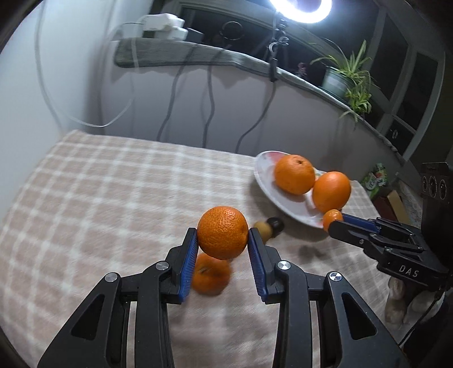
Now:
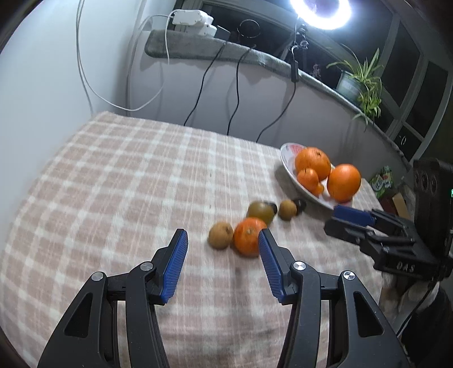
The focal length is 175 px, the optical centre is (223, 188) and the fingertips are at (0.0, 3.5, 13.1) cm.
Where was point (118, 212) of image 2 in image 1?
[76, 245]
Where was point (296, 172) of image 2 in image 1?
[275, 184]
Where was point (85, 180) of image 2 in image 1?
[48, 208]
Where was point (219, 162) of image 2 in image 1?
[184, 180]
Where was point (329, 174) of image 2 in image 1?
[314, 183]
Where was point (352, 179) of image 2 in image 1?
[341, 188]
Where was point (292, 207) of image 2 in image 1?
[266, 230]
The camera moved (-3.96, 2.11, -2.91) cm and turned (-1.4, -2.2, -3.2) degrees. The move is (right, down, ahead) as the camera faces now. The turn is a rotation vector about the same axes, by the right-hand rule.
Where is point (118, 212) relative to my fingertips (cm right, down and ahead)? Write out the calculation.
In image 1: (76, 245)
Lens distortion: too large to triangulate
Depth by eye ≈ 16.4 cm
Right of the camera ≈ -11.4 cm
Down from the camera ≈ 2.6 cm
From the fingertips = (right, down, depth) - fingertips = (-11.4, 2.6, 16.4) - (0.0, 3.5, 13.1) = (-11.4, -0.9, 3.3) cm
Would closing now pinch that exact spot? no
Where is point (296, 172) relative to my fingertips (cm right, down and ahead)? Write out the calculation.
In image 1: (275, 184)
Lens distortion: too large to triangulate
Depth by eye ≈ 31.1 cm
Right of the camera ≈ 14.0 cm
Down from the camera ≈ -3.0 cm
From the fingertips = (right, down, depth) - fingertips = (14.0, -3.0, 31.1) - (0.0, 3.5, 13.1) = (14.0, -6.5, 18.0) cm
Would closing now pinch that exact spot? no
